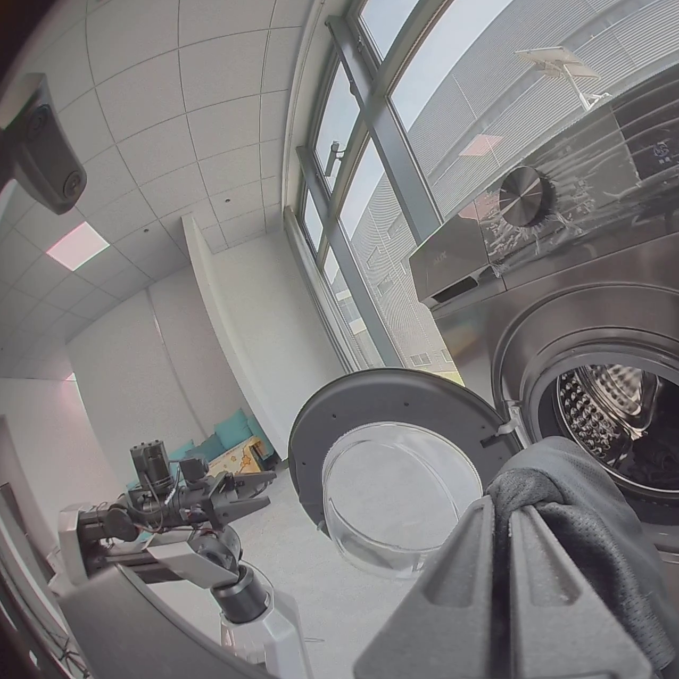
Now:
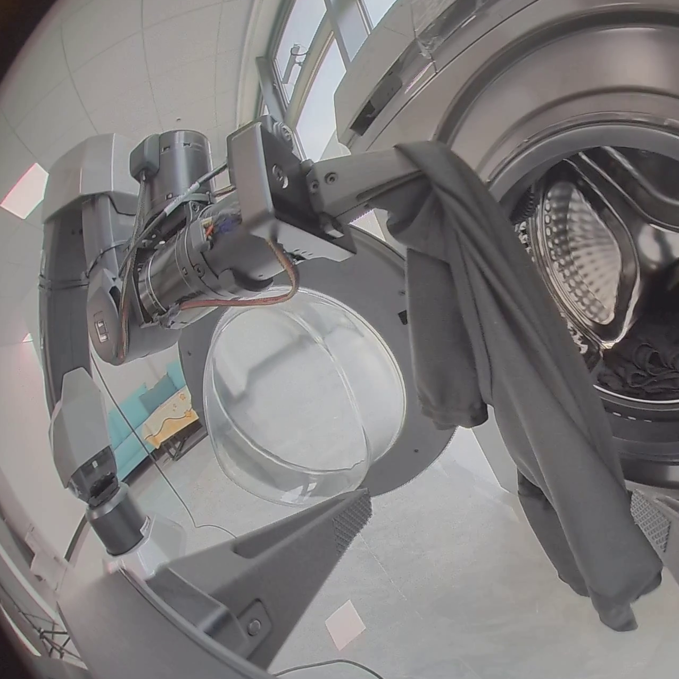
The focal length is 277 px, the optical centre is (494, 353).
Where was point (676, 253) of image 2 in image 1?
out of view
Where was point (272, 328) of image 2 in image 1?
[386, 454]
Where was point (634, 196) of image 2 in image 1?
hidden
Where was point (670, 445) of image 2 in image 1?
out of view
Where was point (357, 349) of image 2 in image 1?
[451, 467]
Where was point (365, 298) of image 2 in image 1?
[455, 431]
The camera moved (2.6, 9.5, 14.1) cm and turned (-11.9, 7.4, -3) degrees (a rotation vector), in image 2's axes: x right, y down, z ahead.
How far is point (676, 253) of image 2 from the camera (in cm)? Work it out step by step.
Same point in image 1: out of view, so can't triangulate
Depth by eye ~ 38.8 cm
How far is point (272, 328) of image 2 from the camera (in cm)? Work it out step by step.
Same point in image 1: (386, 454)
Lens distortion: too large to triangulate
Depth by eye ~ 26.8 cm
